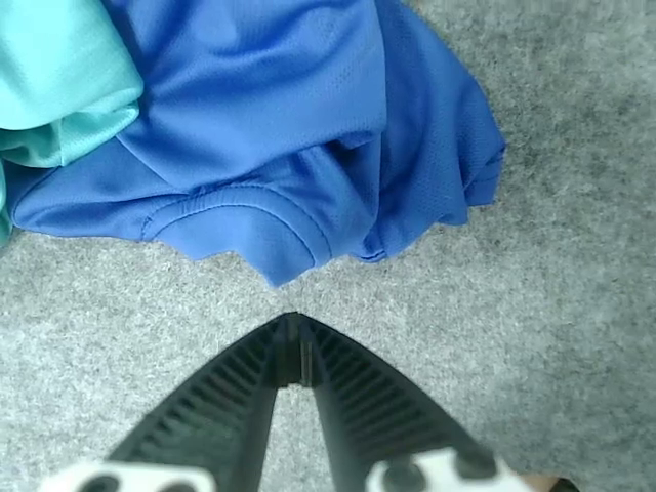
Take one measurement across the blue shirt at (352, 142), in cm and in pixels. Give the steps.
Physical size ≈ 15.3 cm
Endpoints: (108, 142), (504, 142)
Size in the image = 504 - 108 = 396 px
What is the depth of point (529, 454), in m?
0.202
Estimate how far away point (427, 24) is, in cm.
17.6
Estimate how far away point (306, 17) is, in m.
0.136
